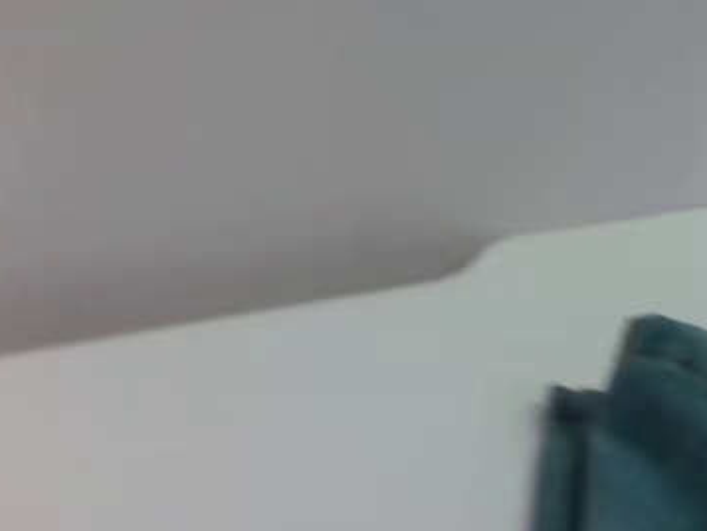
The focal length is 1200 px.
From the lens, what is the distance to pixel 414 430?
0.334 meters

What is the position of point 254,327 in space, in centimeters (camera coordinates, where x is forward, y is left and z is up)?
(38.4, 3.1, -2.0)

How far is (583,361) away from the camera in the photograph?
15.19 inches

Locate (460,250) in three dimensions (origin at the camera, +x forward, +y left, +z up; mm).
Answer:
(478, -43, 6)

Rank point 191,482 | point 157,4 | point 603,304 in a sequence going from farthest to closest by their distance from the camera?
1. point 603,304
2. point 157,4
3. point 191,482

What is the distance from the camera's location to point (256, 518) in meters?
0.285

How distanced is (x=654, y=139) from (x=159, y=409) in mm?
280

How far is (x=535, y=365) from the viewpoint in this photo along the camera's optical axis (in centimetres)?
38.2

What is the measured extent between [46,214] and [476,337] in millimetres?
141

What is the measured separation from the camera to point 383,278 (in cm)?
46.0

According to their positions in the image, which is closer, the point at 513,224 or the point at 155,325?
the point at 155,325

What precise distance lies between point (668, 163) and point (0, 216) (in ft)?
0.974

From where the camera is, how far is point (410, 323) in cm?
40.3

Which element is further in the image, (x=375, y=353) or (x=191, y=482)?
(x=375, y=353)

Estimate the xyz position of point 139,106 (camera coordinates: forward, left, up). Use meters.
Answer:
(0.373, 0.065, 0.049)

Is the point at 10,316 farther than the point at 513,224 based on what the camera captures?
No

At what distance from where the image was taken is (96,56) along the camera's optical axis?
1.175 ft

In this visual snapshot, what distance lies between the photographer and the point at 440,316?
0.411m

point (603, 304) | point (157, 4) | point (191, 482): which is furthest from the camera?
point (603, 304)

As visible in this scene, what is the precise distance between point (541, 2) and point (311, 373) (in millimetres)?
179

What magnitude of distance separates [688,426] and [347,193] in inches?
6.53

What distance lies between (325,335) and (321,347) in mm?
11

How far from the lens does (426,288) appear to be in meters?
0.435
